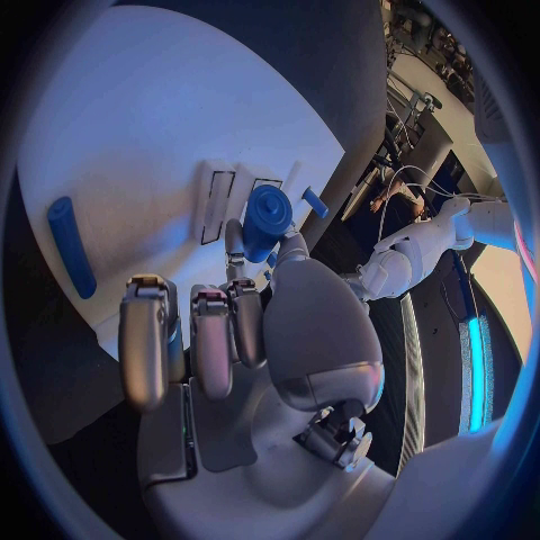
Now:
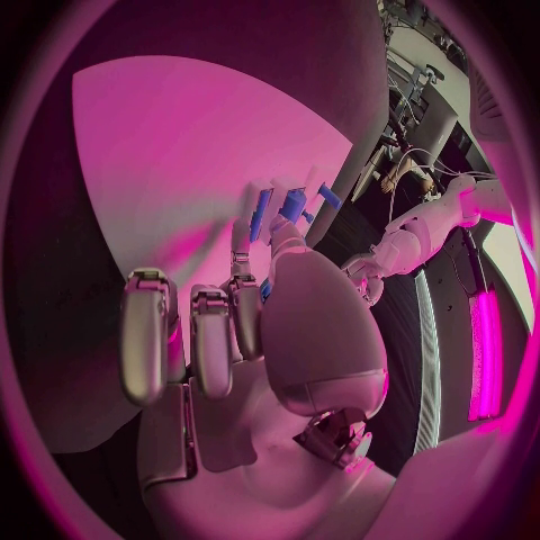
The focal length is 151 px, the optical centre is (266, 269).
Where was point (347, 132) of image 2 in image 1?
[339, 134]
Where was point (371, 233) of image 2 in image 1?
[359, 254]
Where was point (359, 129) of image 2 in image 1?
[353, 137]
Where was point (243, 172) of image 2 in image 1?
[194, 147]
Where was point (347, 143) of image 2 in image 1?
[339, 148]
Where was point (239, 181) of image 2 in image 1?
[188, 158]
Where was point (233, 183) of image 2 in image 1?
[180, 160]
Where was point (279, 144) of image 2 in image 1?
[248, 119]
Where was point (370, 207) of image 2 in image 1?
[359, 228]
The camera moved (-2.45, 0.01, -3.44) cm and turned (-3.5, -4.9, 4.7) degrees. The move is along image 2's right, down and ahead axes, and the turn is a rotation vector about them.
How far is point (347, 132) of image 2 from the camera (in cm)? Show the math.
Match in image 1: (339, 134)
Lens distortion: too large to triangulate
Estimated depth ~ 19.7 cm
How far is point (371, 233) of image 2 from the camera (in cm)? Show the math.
Match in image 1: (359, 254)
Lens distortion: too large to triangulate
Estimated depth ~ 196.9 cm
